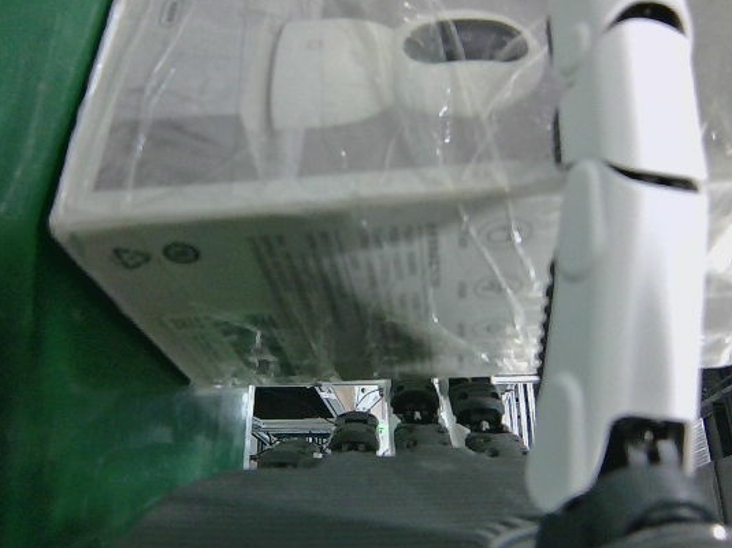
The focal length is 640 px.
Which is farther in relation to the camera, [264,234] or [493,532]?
[264,234]

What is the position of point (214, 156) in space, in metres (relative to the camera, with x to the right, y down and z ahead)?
(-0.026, -0.020, 0.108)

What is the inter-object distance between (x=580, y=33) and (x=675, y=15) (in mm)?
11

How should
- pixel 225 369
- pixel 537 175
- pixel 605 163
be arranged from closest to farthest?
pixel 605 163 → pixel 537 175 → pixel 225 369

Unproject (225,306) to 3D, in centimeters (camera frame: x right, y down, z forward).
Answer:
(-2.9, 0.7, 12.8)

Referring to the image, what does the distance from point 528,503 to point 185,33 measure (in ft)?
0.359

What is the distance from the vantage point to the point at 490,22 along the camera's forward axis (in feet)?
0.401

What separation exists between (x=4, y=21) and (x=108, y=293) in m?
0.051

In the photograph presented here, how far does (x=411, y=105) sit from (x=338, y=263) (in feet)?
0.099

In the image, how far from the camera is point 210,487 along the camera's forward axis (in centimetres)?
9.1

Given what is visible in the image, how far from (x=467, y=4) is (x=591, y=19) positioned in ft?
0.175

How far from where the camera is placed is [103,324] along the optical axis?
13.5 centimetres

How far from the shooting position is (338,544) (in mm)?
79

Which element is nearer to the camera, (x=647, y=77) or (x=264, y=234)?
(x=647, y=77)

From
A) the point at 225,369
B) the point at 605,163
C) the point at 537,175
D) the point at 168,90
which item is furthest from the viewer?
the point at 225,369

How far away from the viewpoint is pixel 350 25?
0.125 m

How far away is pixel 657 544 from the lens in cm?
6.3

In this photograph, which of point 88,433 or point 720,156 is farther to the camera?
point 88,433

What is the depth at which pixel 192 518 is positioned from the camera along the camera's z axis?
0.085 meters

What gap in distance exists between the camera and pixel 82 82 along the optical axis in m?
0.127

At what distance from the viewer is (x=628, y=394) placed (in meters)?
0.068

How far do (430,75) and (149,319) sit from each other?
0.074 m

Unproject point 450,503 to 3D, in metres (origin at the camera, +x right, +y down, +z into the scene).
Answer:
(0.012, 0.032, 0.088)
